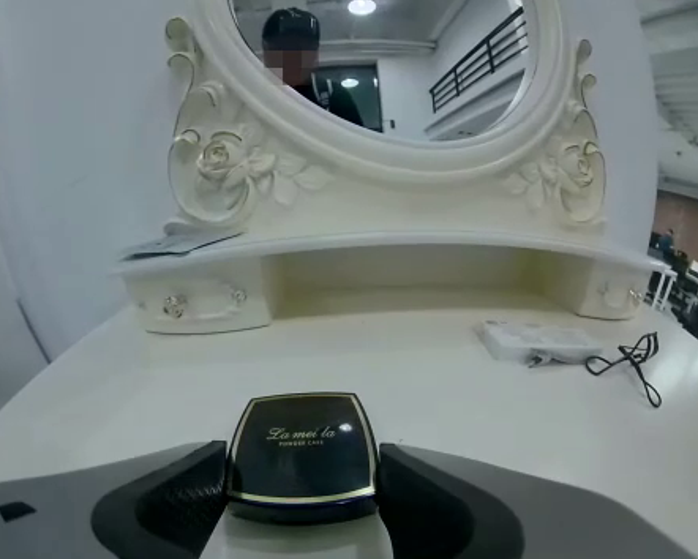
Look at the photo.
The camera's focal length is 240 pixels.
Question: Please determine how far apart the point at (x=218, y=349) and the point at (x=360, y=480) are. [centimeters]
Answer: 17.7

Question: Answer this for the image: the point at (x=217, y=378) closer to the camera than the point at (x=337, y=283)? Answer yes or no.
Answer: yes

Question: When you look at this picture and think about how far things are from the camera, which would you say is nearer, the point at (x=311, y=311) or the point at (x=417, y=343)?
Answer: point at (x=417, y=343)

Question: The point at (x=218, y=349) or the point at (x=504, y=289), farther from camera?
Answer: point at (x=504, y=289)

